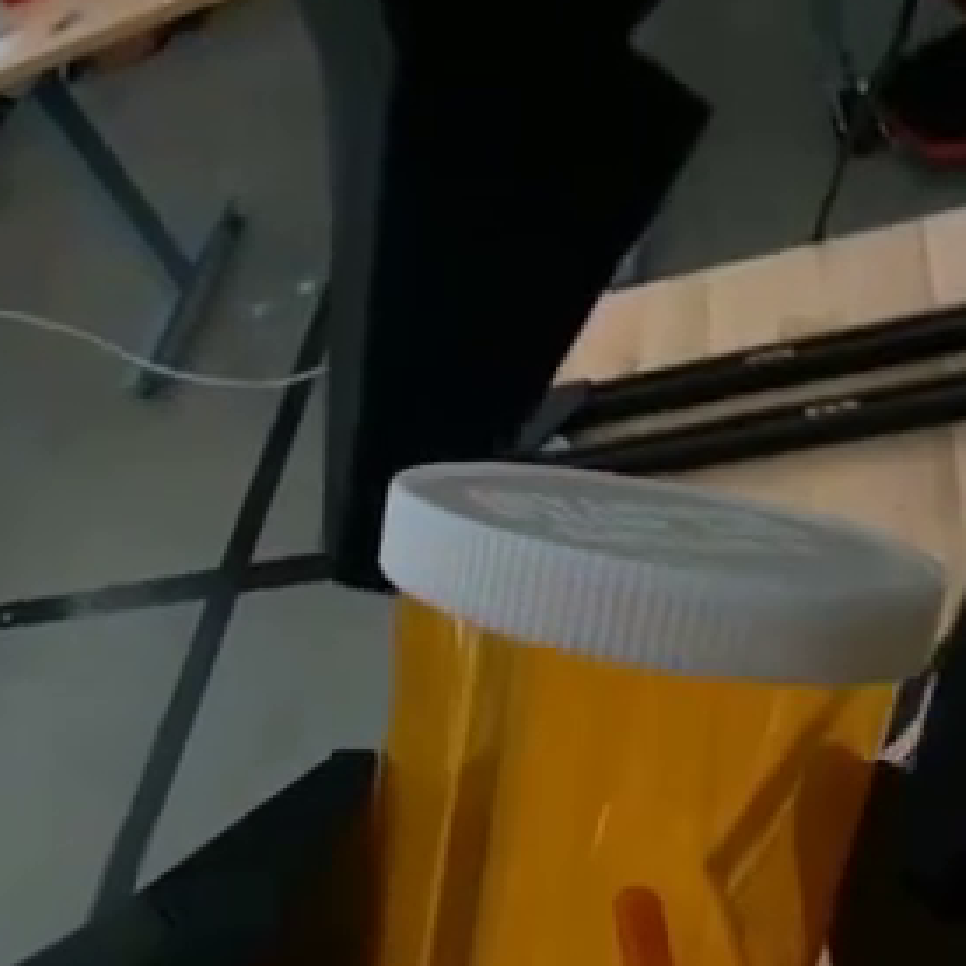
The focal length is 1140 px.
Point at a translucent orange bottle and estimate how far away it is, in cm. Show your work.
Pixel: (628, 866)
Endpoints: (380, 845), (837, 876)
Size in the image = sqrt((837 - 380)**2 + (876 - 845)**2) = 458 px
Real size ~ 3.6 cm
Distance from the camera = focal length * real size / size in the image = 1140 * 3.6 / 458 = 9.0 cm
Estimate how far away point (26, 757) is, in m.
2.12
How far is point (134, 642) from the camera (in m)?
2.21
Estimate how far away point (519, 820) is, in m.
0.08
